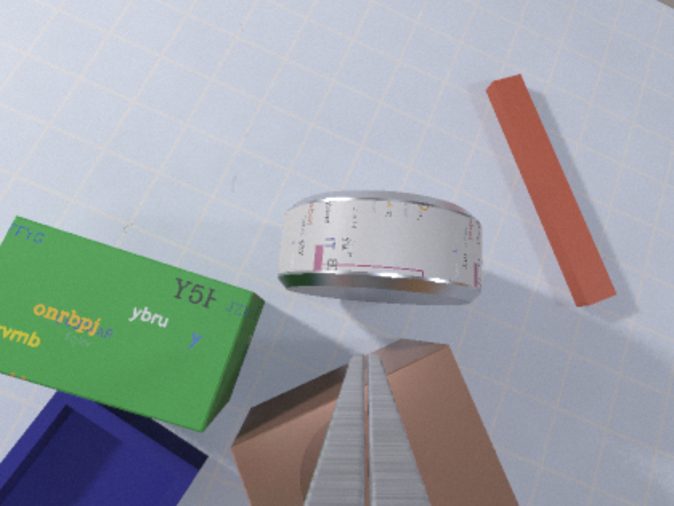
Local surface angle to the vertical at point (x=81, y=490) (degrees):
90
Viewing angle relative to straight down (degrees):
10
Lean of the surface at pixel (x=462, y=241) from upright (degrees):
55
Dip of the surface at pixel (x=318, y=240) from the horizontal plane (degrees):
42
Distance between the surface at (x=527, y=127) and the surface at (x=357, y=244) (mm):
153
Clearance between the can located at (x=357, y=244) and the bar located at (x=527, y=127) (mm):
66
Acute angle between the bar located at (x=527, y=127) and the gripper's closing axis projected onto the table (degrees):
70
